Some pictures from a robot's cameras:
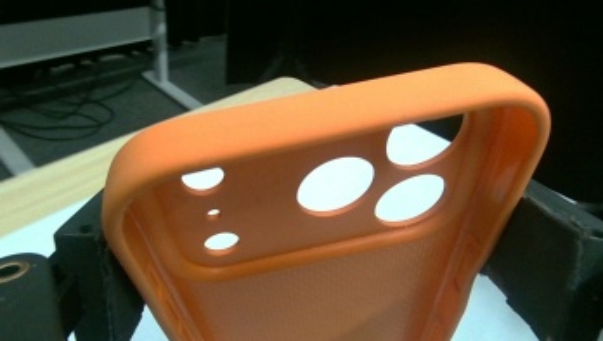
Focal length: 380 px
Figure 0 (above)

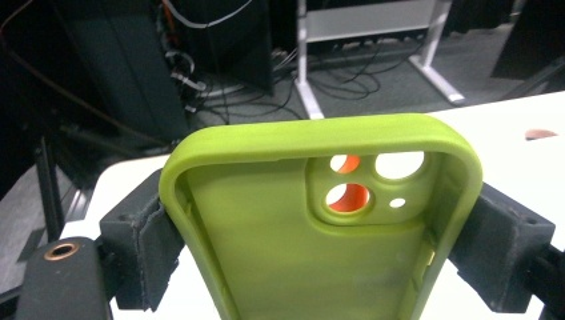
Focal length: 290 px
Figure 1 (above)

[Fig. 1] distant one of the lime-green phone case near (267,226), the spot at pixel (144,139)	The spot at pixel (144,139).
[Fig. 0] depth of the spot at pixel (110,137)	149.1 centimeters.
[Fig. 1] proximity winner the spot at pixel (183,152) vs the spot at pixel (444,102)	The spot at pixel (183,152).
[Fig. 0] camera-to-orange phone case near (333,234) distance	8.2 centimeters.
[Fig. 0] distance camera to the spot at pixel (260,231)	7.6 centimeters.
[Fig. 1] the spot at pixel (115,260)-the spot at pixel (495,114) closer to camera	The spot at pixel (115,260).
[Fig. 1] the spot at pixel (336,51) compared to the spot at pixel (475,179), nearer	The spot at pixel (475,179).
